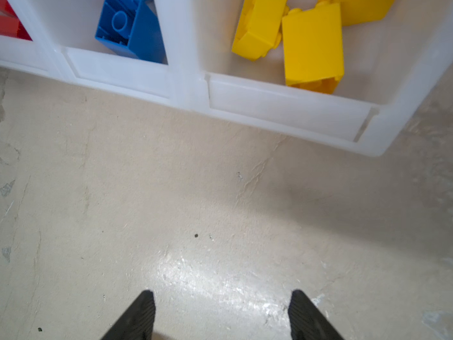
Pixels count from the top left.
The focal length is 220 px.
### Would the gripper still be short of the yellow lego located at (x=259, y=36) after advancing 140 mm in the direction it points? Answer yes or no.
No.

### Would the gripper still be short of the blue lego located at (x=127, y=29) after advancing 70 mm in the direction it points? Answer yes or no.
Yes.

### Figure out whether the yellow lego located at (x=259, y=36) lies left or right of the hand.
Hmm, right.

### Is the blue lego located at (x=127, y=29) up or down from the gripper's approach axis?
It's up in the gripper's frame.

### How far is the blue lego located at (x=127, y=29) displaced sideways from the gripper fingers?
I'd say 6.7 cm left.

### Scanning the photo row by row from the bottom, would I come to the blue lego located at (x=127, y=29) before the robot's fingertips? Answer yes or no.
No.

